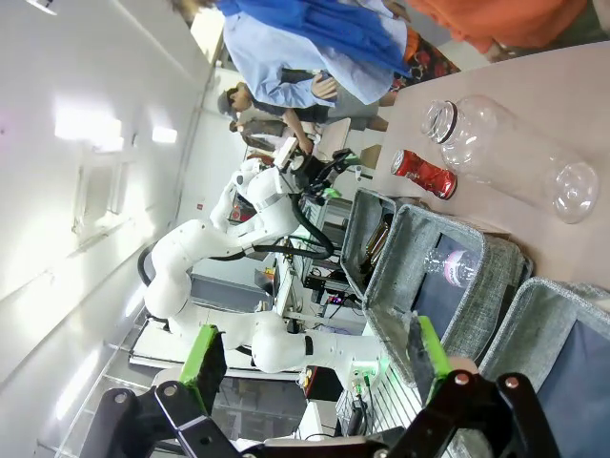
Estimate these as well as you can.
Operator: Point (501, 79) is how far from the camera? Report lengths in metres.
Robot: 0.504 metres
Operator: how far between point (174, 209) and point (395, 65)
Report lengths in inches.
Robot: 176.9 inches
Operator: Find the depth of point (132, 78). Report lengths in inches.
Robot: 117.9 inches
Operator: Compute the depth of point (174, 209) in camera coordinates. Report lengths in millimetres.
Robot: 4874 millimetres
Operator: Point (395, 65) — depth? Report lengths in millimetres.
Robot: 966 millimetres
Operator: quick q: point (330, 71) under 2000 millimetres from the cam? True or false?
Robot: true
